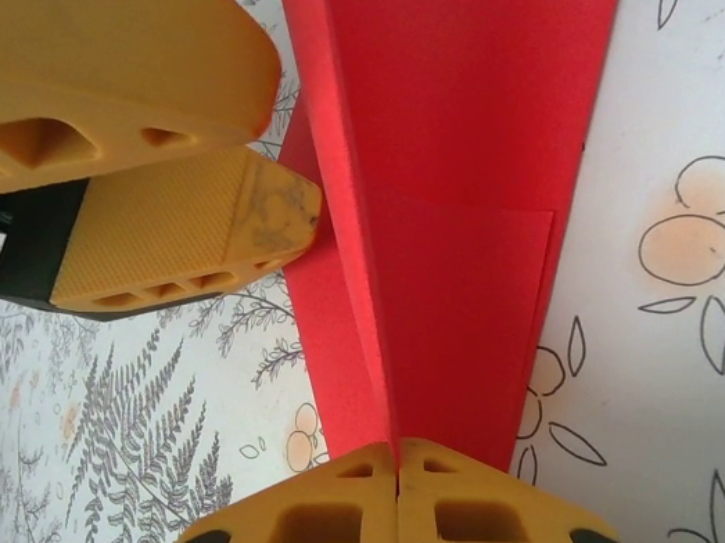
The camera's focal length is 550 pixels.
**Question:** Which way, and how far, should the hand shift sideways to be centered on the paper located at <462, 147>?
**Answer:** right by 1.2 cm

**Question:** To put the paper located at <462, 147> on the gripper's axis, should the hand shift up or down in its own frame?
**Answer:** up

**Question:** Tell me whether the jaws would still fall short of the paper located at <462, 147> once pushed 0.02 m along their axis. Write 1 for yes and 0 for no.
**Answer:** 1

